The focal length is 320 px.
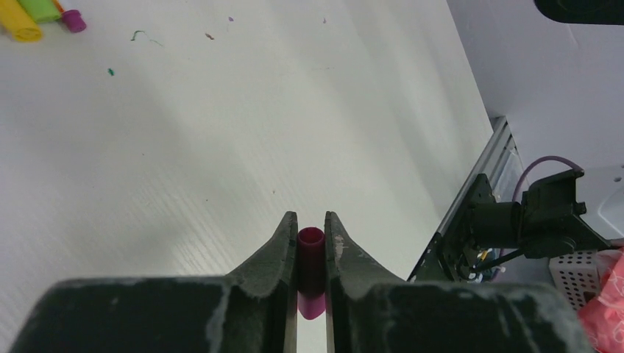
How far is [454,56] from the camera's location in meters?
0.512

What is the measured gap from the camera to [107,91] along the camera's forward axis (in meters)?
0.179

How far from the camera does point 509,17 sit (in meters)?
0.552

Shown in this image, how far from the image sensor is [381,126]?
0.351 metres

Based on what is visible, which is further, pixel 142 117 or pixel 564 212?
pixel 564 212

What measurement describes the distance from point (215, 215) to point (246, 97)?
92 mm

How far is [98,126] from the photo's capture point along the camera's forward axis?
0.572 ft

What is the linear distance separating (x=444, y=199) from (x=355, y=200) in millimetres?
176

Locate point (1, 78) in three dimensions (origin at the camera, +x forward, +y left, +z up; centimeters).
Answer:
(15.1, 15.1, 4.7)

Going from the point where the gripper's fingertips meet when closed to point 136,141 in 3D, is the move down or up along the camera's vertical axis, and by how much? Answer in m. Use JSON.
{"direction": "up", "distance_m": 0.040}

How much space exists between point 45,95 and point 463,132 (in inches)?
19.50

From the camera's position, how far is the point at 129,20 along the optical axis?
7.57 inches

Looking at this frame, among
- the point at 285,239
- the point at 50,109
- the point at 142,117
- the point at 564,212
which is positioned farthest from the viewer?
the point at 564,212

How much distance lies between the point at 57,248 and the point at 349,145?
0.232 meters

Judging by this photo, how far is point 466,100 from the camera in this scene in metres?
0.519

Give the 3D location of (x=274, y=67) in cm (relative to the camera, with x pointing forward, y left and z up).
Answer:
(26.2, 3.5, 9.1)

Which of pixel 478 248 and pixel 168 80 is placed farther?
pixel 478 248

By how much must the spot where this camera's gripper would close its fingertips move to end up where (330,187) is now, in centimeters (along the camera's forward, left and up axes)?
(13.7, -1.3, 0.9)

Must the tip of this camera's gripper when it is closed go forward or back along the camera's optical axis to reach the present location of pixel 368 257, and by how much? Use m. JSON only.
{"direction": "back", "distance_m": 0.059}

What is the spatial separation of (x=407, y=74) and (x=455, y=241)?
0.224 m

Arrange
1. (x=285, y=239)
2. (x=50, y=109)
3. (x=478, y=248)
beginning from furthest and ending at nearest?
(x=478, y=248)
(x=50, y=109)
(x=285, y=239)

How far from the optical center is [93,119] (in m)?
0.173

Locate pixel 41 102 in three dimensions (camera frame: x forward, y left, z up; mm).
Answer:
(160, 140, 38)

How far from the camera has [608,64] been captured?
1.678ft

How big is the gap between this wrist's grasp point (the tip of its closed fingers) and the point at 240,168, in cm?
10.0

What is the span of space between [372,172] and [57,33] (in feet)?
0.865

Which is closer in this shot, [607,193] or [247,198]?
[247,198]
